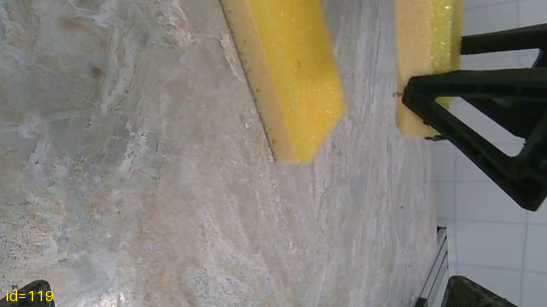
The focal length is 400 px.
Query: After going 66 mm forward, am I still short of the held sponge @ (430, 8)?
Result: yep
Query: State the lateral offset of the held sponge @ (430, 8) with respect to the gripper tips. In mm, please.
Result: Best guess: 78 mm right.
